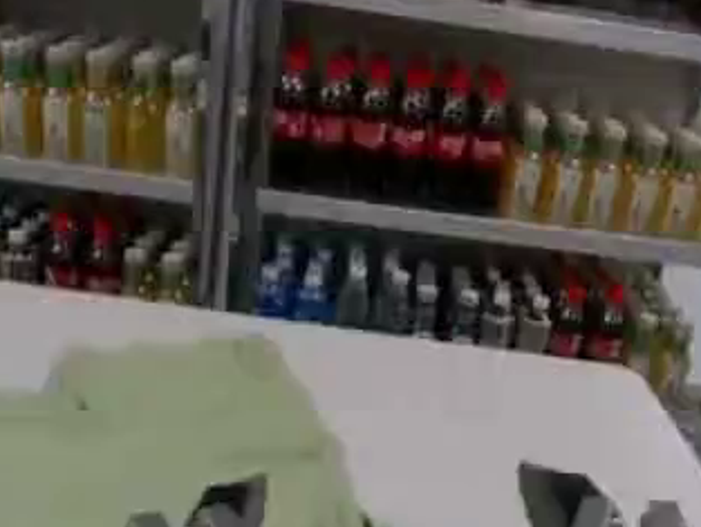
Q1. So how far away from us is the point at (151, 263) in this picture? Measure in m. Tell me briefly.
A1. Looks like 1.43 m.

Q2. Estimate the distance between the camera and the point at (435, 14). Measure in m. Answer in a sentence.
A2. The camera is 1.28 m from the point at (435, 14).

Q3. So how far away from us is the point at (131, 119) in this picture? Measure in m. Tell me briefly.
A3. Looks like 1.37 m.

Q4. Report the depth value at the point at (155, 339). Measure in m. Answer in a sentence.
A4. The depth is 0.61 m.

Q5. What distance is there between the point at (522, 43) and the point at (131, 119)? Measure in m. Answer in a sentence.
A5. I get 0.80 m.

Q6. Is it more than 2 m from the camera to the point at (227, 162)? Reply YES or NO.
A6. NO

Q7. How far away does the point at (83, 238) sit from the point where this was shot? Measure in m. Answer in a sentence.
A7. The camera is 1.44 m from the point at (83, 238).

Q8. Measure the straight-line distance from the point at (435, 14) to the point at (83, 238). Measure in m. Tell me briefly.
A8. Straight line: 0.77 m.

